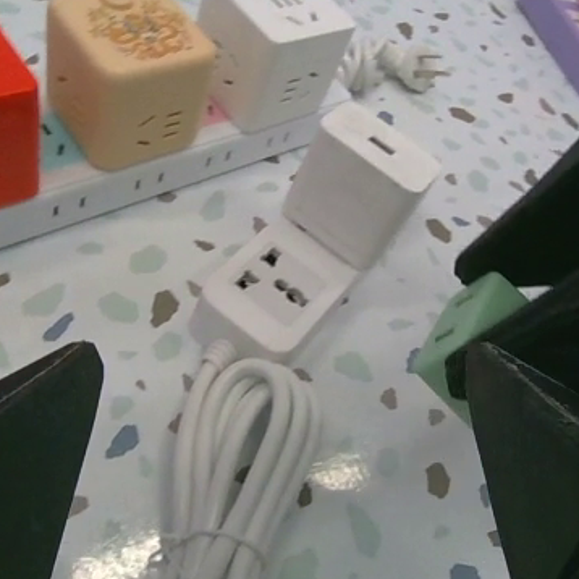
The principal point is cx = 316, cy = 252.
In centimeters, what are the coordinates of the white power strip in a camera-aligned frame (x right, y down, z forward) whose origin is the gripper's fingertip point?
(-11.5, -4.4, 12.4)
